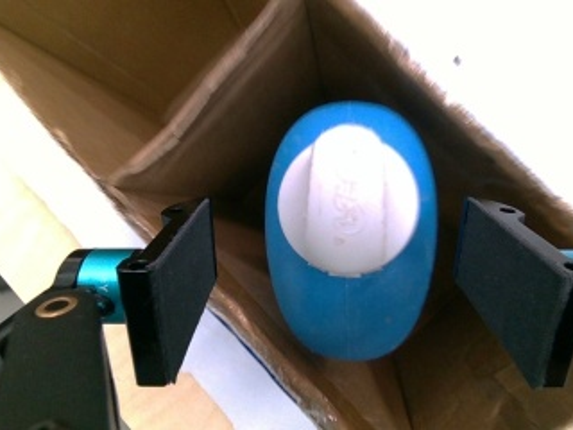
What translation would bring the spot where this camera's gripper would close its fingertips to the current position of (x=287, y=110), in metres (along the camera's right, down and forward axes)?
(-0.014, -0.062, 0.089)

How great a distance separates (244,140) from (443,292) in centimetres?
17.2

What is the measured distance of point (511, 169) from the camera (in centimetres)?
11.1

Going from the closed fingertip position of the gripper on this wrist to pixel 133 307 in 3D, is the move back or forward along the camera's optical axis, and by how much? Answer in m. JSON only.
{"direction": "back", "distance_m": 0.041}

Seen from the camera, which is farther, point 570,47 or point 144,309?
point 570,47

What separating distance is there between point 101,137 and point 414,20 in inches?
9.02

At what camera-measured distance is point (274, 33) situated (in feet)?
0.452

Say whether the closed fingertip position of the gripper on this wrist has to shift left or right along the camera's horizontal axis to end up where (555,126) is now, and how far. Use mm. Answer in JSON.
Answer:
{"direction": "right", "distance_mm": 170}

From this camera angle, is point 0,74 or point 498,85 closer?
point 0,74

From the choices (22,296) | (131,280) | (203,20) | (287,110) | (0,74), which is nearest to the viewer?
(131,280)

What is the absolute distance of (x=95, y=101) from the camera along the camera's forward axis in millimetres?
198

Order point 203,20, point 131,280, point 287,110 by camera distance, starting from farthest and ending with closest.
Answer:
point 203,20, point 287,110, point 131,280

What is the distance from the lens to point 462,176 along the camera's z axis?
0.471ft

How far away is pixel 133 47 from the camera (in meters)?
0.228

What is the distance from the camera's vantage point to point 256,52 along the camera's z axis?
138 mm

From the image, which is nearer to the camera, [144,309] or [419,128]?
[144,309]

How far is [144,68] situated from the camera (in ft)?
0.808

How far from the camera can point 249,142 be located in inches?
7.77

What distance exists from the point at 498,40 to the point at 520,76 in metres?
0.030

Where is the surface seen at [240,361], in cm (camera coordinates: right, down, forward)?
(-3.5, 11.4, 30.6)

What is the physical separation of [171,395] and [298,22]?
29.9 centimetres

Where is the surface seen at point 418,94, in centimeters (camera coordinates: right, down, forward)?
(4.0, -3.7, 11.6)

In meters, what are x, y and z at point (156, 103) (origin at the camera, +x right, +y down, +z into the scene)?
(-0.092, -0.079, 0.279)

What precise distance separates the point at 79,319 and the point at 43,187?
1.089 ft

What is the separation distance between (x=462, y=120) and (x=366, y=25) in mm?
41

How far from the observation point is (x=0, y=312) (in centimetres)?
118.7

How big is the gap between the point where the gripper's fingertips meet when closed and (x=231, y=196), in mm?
141
